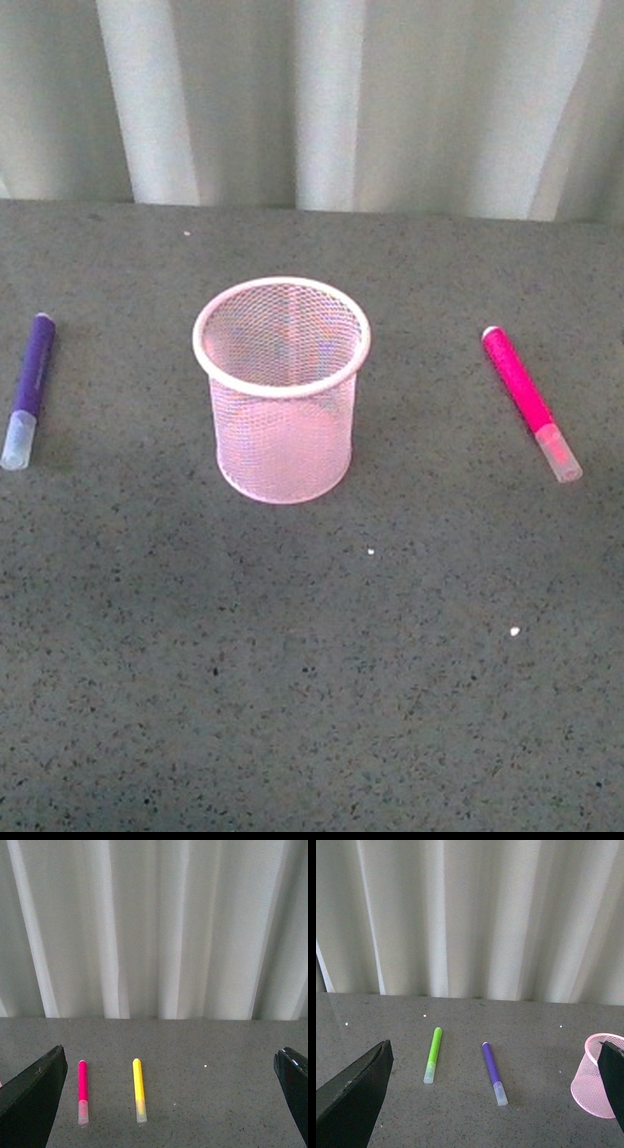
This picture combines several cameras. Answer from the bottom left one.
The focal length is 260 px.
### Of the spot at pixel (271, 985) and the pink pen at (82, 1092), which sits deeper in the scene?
the spot at pixel (271, 985)

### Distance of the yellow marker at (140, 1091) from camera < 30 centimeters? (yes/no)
no

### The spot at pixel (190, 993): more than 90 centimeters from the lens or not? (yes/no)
no

